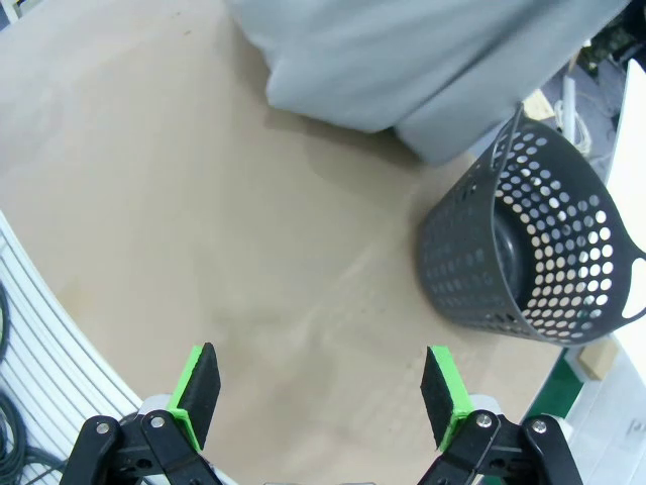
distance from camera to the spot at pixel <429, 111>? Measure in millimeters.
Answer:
approximately 395 millimeters
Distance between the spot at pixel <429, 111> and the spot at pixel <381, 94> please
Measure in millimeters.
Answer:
approximately 61 millimeters
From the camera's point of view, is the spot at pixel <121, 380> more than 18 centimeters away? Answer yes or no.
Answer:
yes
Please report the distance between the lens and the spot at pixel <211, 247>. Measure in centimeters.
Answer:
approximately 43.6 centimeters
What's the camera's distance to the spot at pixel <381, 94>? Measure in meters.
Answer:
approximately 0.387 meters
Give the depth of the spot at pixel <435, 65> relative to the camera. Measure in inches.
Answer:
approximately 13.0 inches
